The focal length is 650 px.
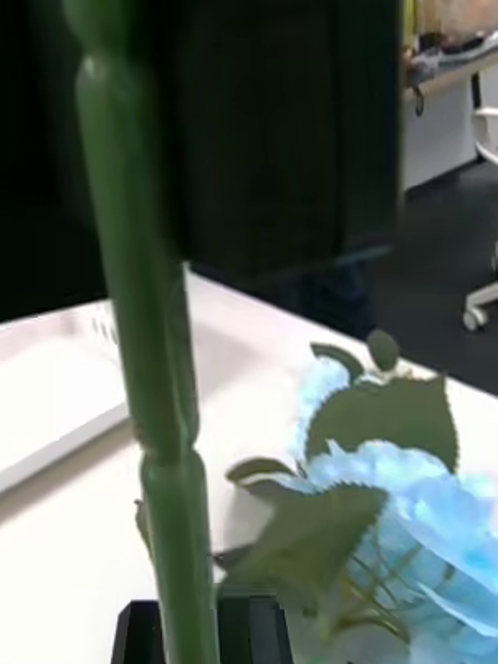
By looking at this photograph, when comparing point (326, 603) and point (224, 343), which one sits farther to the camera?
point (224, 343)

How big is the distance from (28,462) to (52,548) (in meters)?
0.08

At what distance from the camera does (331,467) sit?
36.8 cm

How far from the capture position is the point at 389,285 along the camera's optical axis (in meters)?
2.42

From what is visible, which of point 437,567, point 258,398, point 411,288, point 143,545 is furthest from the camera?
point 411,288

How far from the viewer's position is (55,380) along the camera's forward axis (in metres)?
0.73

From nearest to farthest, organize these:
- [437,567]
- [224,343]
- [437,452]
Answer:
[437,567]
[437,452]
[224,343]

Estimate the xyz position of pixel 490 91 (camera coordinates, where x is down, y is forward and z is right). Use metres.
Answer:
(-1.161, 3.177, 1.162)

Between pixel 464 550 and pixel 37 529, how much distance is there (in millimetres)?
354

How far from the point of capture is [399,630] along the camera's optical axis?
324 millimetres

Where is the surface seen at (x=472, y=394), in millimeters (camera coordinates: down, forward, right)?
(52, 574, 188)

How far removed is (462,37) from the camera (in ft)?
7.50

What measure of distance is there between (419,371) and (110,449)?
0.964ft

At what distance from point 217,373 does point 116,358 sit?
5.02 inches

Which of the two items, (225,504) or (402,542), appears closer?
(402,542)

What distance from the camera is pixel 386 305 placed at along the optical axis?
228.5cm

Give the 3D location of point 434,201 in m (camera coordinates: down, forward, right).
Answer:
(-0.605, 3.045, 0.847)

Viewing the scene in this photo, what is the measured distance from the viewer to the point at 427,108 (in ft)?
10.03

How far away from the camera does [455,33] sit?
2.32 metres

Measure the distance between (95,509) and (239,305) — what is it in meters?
0.35

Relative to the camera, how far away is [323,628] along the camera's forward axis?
0.35 m

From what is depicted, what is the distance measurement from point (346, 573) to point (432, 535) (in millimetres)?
55

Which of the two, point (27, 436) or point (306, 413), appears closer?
point (306, 413)
